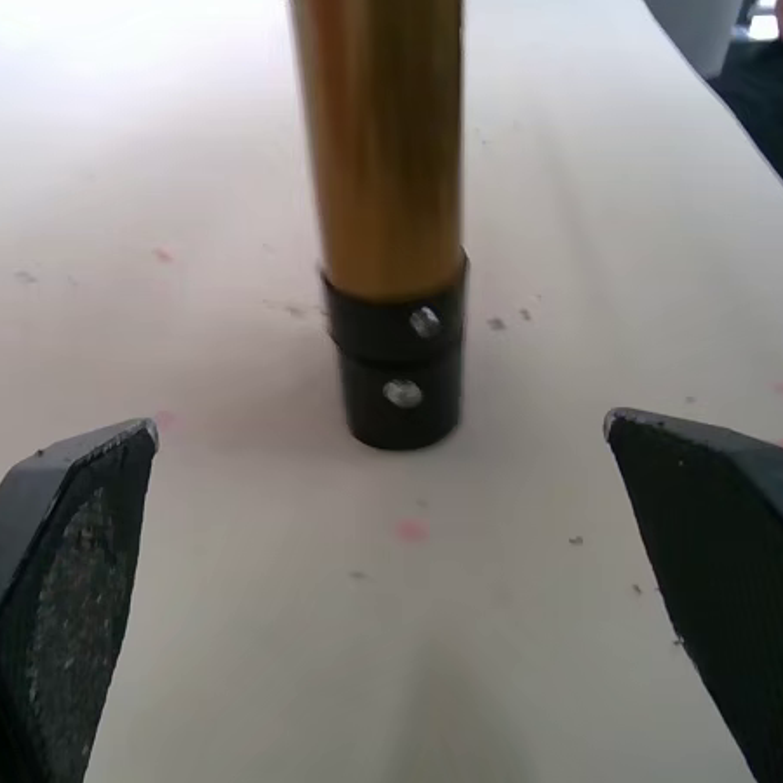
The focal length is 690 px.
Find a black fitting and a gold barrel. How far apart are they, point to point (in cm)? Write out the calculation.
Black fitting: pixel (397, 347), depth ~ 14.3 cm
Gold barrel: pixel (378, 13), depth ~ 10.6 cm
Offset in the image plane ~ 5.1 cm
Depth offset = 14.3 - 10.6 = 3.7 cm
Distance = sqrt(offset in the image plane**2 + depth offset**2) = sqrt(5.1**2 + 3.7**2) = 6.3 cm
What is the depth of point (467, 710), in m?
0.109
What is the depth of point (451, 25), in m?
0.112
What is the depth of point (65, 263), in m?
0.239
